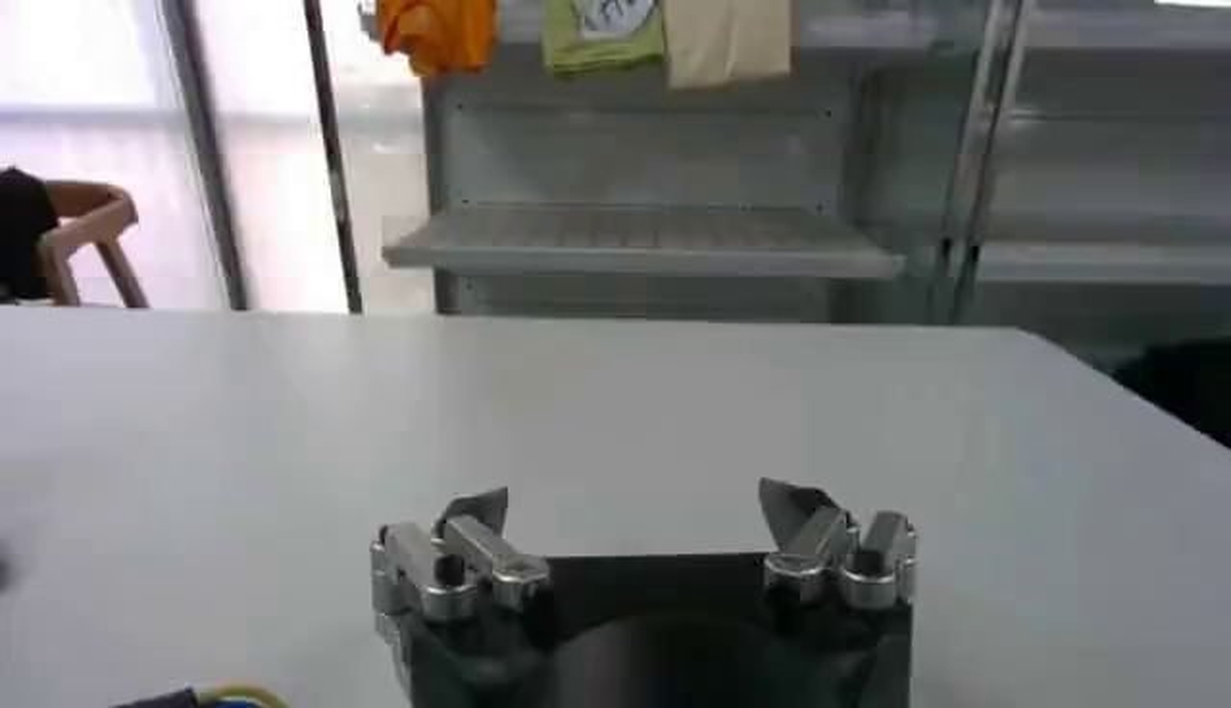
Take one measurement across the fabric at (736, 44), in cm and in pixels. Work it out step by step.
Actual span: about 18.7 cm
Opposite edges: (668, 44), (791, 44)
Span in the image = 791 - 668 = 123 px
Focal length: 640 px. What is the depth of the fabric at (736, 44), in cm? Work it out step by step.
Distance = focal length * actual span / span in the image = 640 * 18.7 / 123 = 97.3 cm
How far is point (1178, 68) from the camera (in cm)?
123.3
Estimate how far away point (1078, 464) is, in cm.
36.6
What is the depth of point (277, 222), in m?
1.727
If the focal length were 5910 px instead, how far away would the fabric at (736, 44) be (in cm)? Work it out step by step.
Distance = focal length * actual span / span in the image = 5910 * 18.7 / 123 = 898.5 cm
